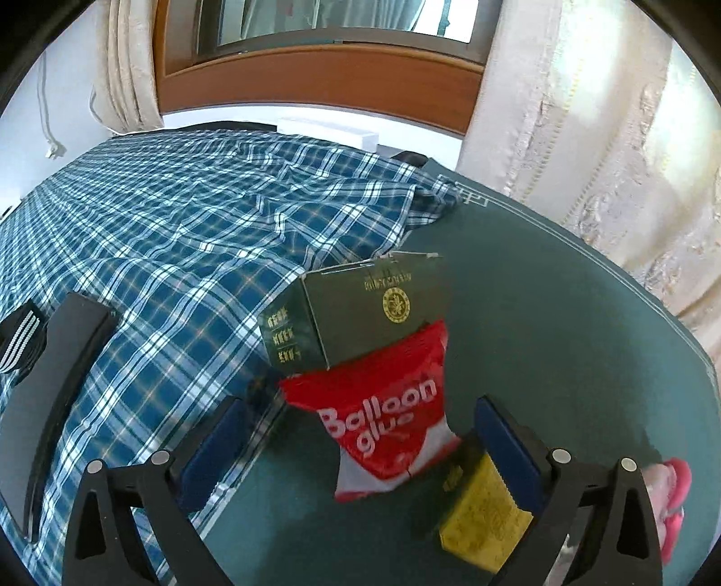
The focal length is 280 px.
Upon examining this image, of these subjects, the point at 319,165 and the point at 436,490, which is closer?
the point at 436,490

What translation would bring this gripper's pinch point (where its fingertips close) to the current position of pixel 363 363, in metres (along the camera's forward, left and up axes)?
(-0.036, -0.001, 0.018)

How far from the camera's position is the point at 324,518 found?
0.105 metres

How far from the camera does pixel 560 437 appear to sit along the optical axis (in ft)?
0.451

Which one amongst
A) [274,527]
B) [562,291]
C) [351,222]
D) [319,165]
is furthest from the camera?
[319,165]

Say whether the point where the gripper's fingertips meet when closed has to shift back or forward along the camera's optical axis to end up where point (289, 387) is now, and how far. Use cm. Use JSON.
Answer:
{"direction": "back", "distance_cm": 3.2}

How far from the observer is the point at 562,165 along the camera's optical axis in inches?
10.18

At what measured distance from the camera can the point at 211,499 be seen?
95 mm

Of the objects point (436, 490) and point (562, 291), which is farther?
point (562, 291)

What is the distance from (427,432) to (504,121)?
366 mm

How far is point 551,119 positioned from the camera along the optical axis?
8.74 inches

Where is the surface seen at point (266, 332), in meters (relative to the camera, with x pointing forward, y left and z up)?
(0.119, 0.043, -0.008)

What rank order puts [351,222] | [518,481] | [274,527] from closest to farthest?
[518,481]
[274,527]
[351,222]

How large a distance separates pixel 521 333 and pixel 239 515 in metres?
0.215

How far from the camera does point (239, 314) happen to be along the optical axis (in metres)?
0.131

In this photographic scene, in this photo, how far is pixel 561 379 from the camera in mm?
166

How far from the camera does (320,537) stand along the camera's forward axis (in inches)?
3.87

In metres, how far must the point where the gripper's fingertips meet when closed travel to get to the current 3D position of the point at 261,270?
0.080

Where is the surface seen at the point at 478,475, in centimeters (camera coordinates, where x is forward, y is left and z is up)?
(9.2, -4.6, -6.4)

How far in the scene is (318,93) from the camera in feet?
1.128

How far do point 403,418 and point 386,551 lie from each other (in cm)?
7.2

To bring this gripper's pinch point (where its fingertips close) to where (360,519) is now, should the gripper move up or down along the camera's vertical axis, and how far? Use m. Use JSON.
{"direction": "down", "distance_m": 0.061}

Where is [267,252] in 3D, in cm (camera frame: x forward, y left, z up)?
(15.4, 5.5, 3.6)

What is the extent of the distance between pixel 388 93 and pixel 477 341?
36.0 centimetres

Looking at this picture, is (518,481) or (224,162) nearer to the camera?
(518,481)

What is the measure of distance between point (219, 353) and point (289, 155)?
0.808 ft

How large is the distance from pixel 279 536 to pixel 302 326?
10.1 centimetres
